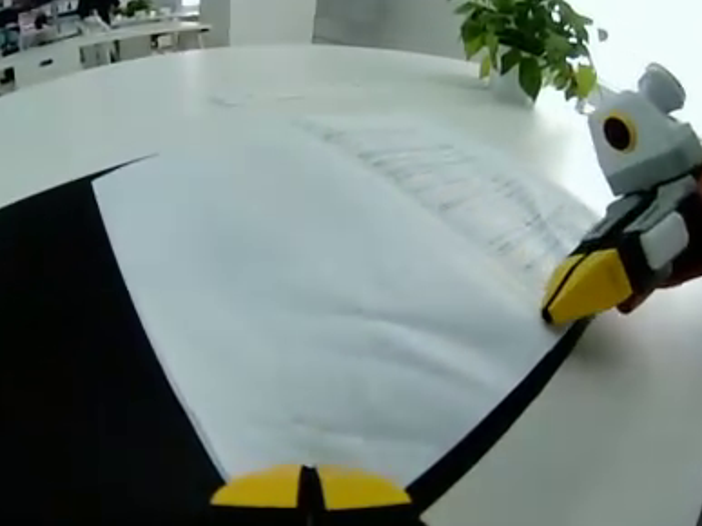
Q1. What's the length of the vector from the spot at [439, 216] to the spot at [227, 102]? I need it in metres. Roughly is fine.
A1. approx. 0.33 metres

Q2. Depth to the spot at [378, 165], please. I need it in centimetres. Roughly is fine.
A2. approx. 30 centimetres

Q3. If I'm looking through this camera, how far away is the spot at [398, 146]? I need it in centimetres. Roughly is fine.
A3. approx. 35 centimetres

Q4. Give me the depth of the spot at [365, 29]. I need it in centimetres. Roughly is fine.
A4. approx. 292 centimetres

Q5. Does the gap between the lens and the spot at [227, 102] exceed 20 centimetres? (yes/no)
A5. yes

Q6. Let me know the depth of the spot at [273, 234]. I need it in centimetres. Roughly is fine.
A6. approx. 22 centimetres

